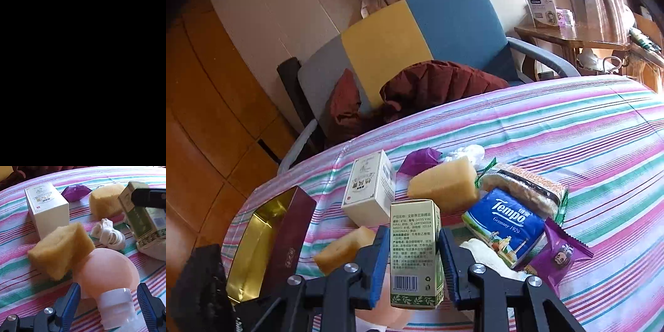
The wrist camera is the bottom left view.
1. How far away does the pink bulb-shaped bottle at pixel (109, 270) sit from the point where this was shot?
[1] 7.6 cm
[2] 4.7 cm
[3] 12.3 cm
3
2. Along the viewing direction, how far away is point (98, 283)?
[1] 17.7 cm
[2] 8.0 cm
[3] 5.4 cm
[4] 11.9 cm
4
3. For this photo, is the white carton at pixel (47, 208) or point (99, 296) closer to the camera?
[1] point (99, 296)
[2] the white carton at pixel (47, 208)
1
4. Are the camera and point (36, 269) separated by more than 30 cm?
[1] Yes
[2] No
2
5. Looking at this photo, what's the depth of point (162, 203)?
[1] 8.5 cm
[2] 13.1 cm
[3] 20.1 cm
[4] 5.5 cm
1
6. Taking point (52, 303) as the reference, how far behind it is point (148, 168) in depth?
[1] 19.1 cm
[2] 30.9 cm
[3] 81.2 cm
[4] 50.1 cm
2
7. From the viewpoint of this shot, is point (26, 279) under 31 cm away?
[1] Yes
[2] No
1
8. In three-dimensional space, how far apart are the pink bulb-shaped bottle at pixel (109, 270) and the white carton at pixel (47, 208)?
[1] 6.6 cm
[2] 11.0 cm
2
